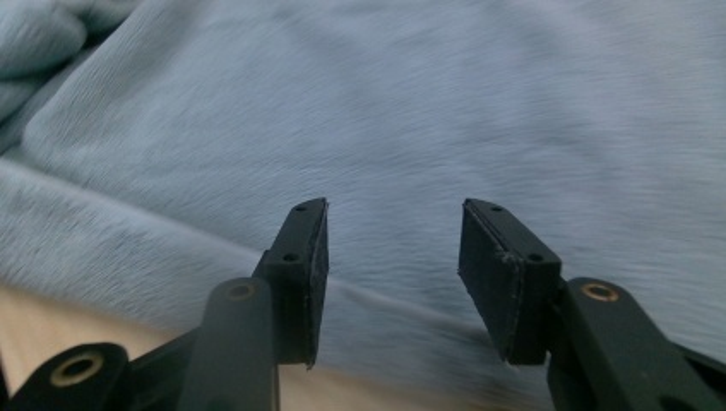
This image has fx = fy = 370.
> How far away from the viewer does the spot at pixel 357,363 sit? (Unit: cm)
13.6 cm
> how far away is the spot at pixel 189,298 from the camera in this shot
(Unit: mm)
149 mm
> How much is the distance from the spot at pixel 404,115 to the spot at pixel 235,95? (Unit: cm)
10.4 cm
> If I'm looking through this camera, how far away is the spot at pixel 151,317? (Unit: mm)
148 mm
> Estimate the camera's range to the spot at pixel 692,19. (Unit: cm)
19.1 cm
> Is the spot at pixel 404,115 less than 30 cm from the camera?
yes
